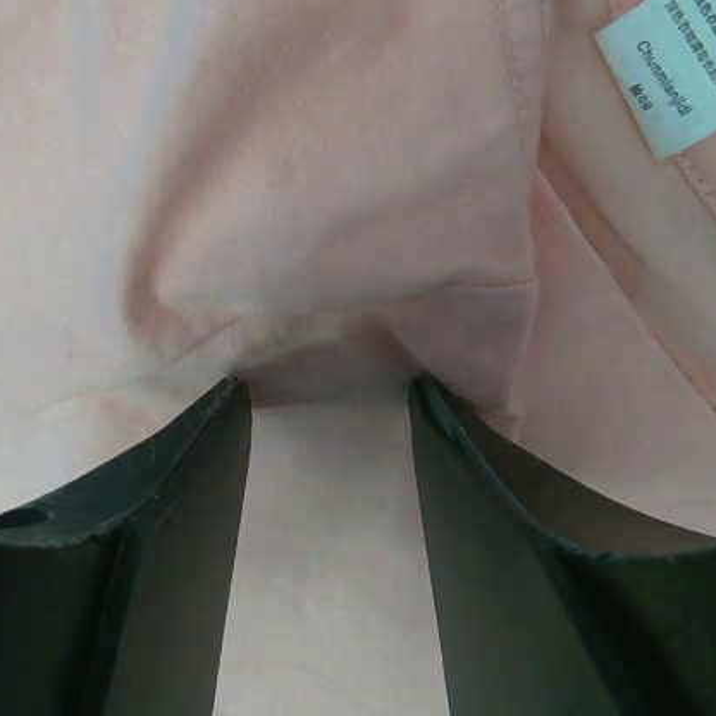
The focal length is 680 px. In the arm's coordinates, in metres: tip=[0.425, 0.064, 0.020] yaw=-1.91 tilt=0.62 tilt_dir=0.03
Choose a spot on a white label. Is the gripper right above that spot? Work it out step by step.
White label: pixel (711, 43)
Going straight down, the gripper lands at: (336, 381)
Error right in the picture ≈ 0.068 m
Error up in the picture ≈ 0.072 m
Picture right, in the arm's axes = (cos(yaw), sin(yaw)) = (cos(-1.91), sin(-1.91)) = (-0.333, -0.943)
Picture up, in the arm's axes = (-sin(yaw), cos(yaw)) = (0.943, -0.333)
Move = error right × picture right + error up × picture up = 0.068 × (-0.333, -0.943) + 0.072 × (0.943, -0.333) = (0.045, -0.088) m
New position = tip + move = (0.425, 0.064) + (0.045, -0.088) = (0.470, -0.024) m
Length of the move = √(0.045² + (-0.088)²) = 0.099 m
Lined up (within 0.02 m)? 0.099 ≥ 0.02, so no
